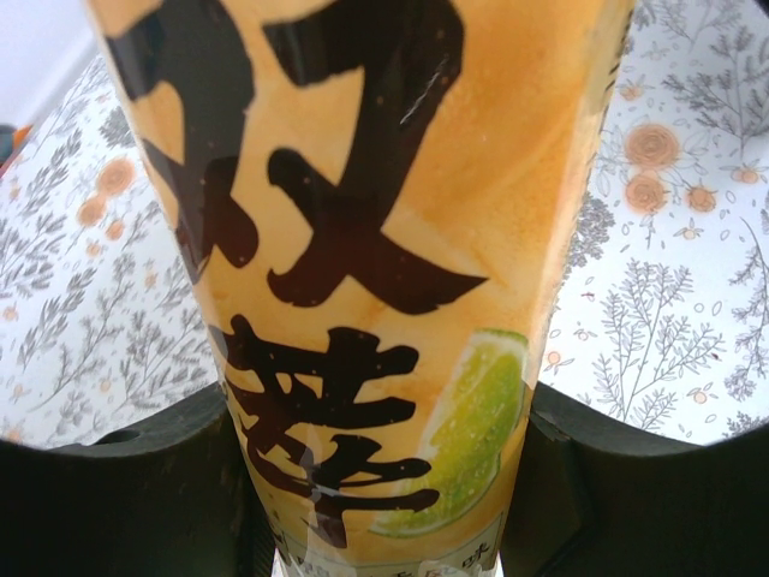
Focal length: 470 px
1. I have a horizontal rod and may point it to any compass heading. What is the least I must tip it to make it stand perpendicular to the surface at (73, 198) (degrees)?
90 degrees
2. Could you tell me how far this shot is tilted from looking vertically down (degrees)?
19 degrees
